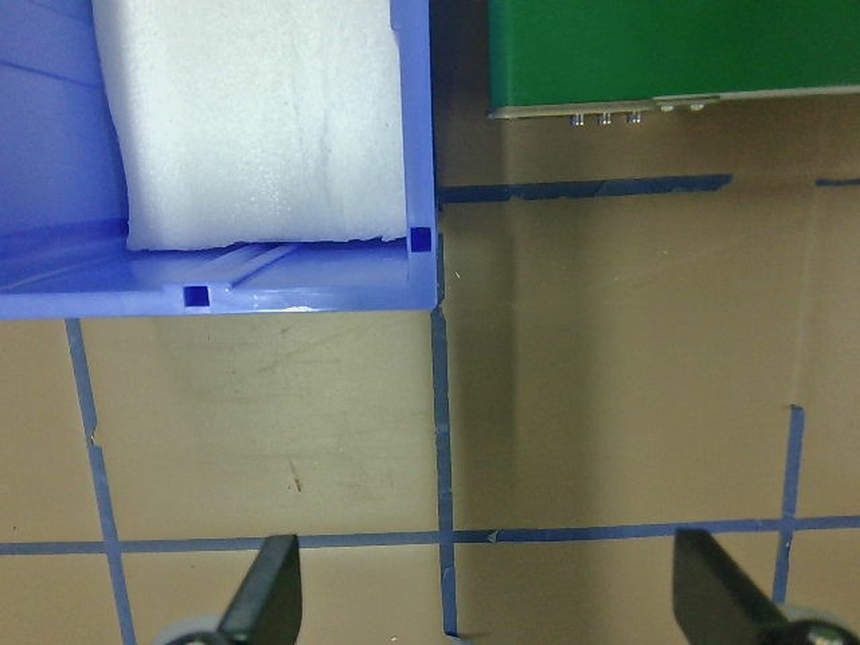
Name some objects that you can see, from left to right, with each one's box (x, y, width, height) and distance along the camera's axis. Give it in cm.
- blue plastic bin: [0, 0, 437, 318]; 31.5 cm
- white foam block: [94, 0, 312, 250]; 34.6 cm
- green metal box: [489, 0, 371, 117]; 29.9 cm

